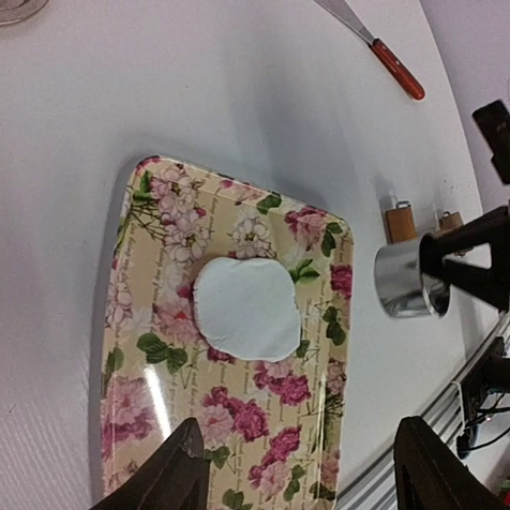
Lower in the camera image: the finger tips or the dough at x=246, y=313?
The finger tips

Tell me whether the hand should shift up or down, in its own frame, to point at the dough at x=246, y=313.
Down

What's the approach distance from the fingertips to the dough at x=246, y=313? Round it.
0.16 m

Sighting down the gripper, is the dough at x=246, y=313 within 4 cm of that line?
No

